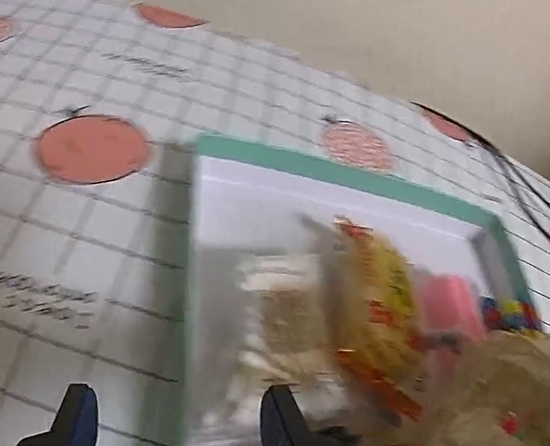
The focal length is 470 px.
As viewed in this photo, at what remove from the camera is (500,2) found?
16.30 inches

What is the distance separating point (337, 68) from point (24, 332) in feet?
1.257

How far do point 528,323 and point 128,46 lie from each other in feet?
1.139

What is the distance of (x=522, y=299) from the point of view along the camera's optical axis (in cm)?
28.6

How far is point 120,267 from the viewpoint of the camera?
0.215m

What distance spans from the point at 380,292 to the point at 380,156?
0.179 metres

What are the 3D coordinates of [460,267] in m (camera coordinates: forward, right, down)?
(0.313, 0.132, 0.028)

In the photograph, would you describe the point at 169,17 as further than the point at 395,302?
Yes

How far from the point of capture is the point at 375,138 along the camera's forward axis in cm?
38.1

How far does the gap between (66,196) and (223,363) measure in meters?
0.128

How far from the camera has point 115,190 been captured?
0.245m

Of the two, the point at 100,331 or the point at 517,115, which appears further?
the point at 517,115

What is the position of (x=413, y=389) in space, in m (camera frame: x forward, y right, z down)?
(0.195, 0.064, 0.071)

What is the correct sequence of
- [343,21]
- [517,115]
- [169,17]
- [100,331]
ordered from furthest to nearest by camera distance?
[517,115] > [343,21] > [169,17] > [100,331]

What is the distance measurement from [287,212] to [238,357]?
0.397ft

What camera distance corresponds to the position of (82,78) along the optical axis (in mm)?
302

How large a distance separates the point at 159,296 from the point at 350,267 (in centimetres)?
9.3

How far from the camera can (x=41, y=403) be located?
16.0 cm

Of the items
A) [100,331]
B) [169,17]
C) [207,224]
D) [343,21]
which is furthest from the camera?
[343,21]

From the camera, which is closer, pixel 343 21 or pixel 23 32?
pixel 23 32

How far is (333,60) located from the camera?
0.457 metres

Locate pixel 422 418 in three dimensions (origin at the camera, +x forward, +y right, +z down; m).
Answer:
(0.193, 0.070, 0.084)

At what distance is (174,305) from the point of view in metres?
0.214
